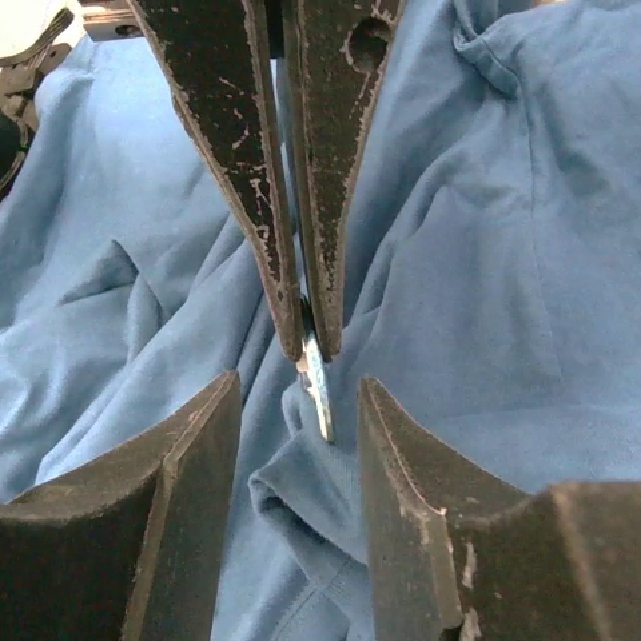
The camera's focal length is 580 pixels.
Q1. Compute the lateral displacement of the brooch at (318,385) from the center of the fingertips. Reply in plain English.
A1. The TCP must translate sideways to align with the brooch at (318,385), by 0.6 cm right.

